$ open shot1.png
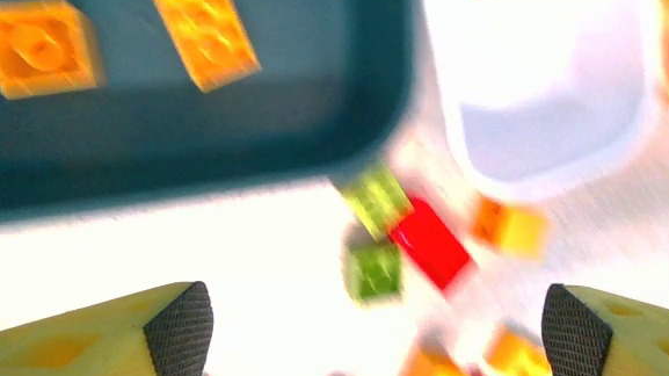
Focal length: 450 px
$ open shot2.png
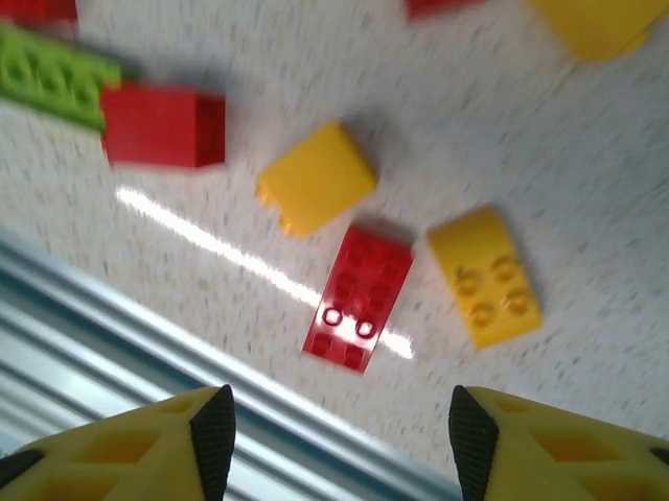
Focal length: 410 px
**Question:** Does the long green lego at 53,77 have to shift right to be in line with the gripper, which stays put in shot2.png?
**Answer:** yep

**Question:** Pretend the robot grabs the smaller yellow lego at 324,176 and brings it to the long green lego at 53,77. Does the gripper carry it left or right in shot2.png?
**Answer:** left

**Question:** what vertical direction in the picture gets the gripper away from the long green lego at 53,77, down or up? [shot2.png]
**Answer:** down

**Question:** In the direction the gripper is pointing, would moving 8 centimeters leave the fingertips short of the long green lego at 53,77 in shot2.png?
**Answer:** yep

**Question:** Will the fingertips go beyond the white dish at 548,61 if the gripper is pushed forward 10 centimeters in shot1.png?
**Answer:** nope

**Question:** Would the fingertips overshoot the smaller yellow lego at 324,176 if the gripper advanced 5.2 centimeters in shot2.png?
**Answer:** nope

